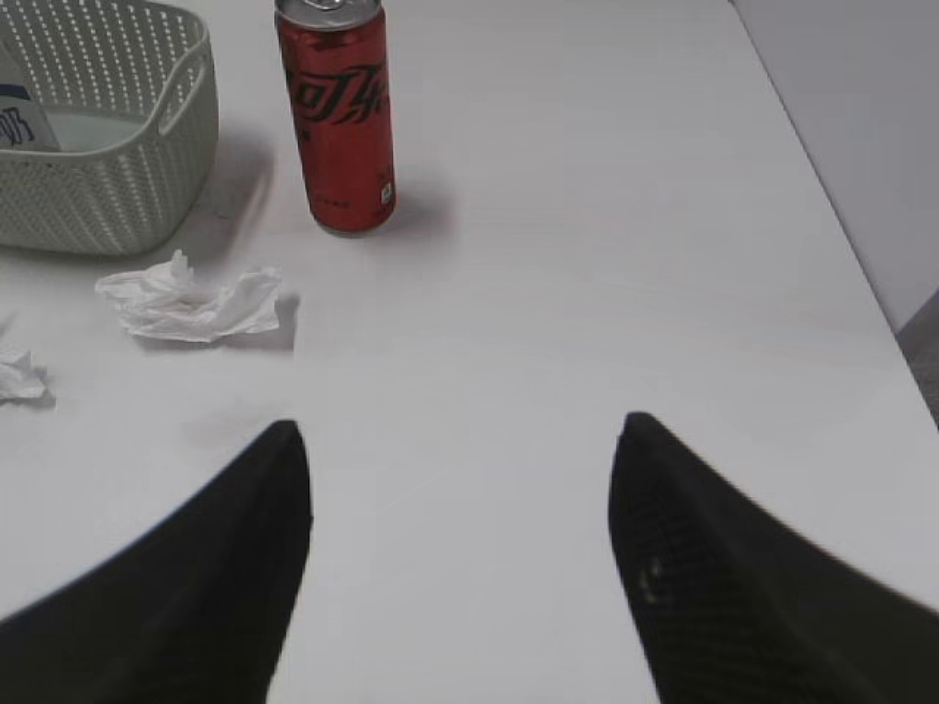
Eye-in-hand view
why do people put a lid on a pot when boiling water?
it traps heat so the water boils faster.

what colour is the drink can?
it's red with black lettering.

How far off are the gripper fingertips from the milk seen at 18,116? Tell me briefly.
Straight-line range from the fingertips to the milk seen at 18,116: 17.7 inches.

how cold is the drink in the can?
i can't tell its temperature from a photo.

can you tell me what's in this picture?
a white table with a drink can, a woven-look basket holding a package, and some crumpled tissues, with two dark gripper fingers in the foreground.

